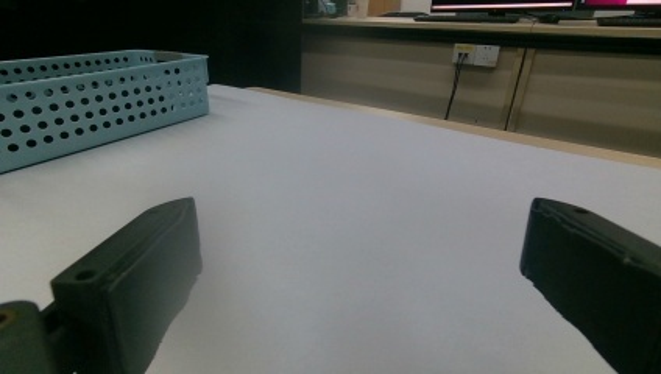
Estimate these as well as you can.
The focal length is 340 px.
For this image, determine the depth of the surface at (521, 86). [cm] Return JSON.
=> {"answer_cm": 130.4}
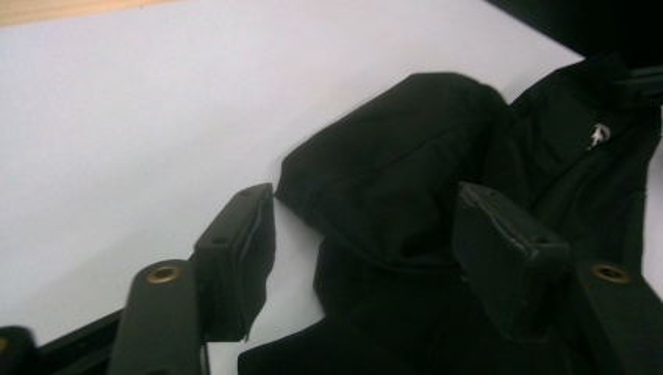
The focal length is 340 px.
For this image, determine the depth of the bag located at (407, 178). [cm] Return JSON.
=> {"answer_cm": 19.4}
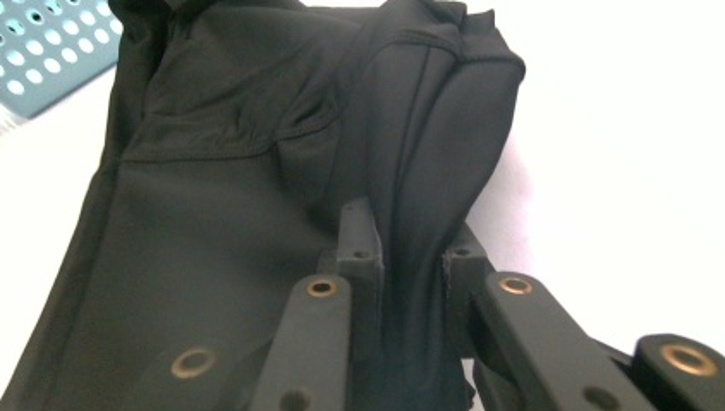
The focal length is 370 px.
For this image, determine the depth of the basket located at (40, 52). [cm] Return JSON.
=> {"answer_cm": 28.4}
